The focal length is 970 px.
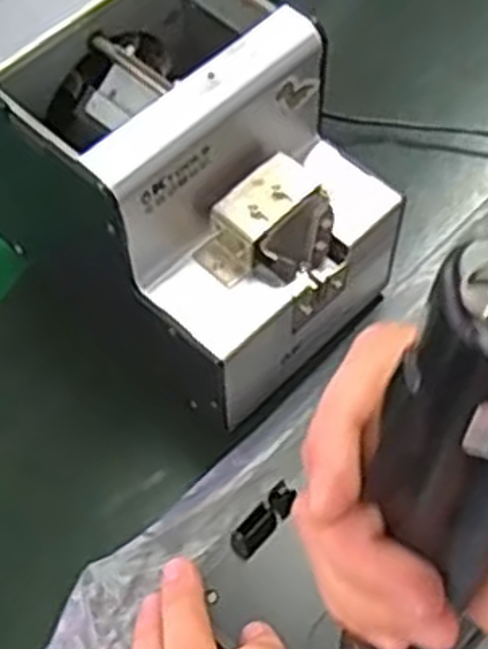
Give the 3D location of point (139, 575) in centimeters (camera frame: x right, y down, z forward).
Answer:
(-4.7, 11.4, 43.3)

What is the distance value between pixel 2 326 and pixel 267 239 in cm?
16.8

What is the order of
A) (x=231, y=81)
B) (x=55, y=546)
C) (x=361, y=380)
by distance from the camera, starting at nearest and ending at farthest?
(x=361, y=380) → (x=231, y=81) → (x=55, y=546)

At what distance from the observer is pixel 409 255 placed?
547 millimetres

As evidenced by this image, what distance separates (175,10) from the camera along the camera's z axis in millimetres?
482

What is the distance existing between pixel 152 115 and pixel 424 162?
0.221m

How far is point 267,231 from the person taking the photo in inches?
16.90

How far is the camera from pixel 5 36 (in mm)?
427

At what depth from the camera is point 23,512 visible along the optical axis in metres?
0.468

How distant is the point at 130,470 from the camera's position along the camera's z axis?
1.596ft

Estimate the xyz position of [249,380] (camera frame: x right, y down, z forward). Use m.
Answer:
(0.003, 0.027, 0.471)

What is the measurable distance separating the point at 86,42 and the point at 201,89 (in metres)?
0.072

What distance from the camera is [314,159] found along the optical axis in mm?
476

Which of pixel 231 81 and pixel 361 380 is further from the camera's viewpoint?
pixel 231 81

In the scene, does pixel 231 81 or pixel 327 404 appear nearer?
pixel 327 404

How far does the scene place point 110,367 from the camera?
0.514 m

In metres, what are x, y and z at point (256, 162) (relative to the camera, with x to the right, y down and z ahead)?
(0.006, -0.075, 0.453)

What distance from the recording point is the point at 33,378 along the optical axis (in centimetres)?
50.8

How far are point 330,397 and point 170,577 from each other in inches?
7.92

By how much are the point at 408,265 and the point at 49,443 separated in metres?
0.219

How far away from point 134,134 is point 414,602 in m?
0.229

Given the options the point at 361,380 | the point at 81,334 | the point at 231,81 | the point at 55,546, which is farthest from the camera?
the point at 81,334
